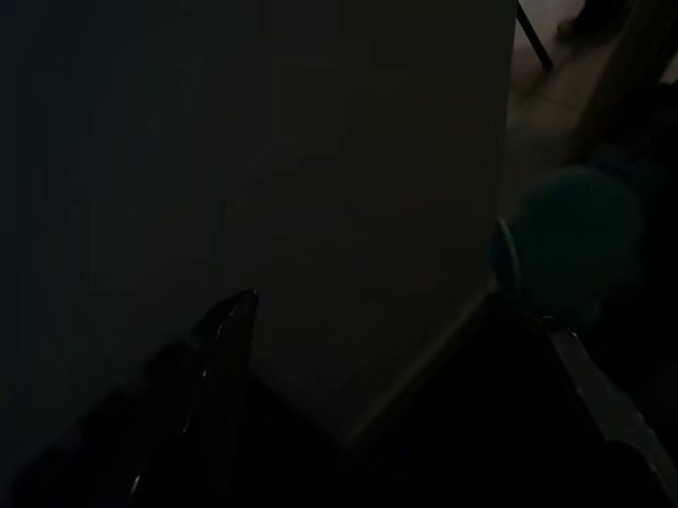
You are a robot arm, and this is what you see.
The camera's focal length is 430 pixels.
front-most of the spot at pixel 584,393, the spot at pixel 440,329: the spot at pixel 584,393
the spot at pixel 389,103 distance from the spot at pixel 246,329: 32.0 cm
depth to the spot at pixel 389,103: 37.8 cm
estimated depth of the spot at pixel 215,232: 31.9 cm
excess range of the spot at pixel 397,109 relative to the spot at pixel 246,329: 28.7 cm
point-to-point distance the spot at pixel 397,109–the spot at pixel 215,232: 19.7 cm
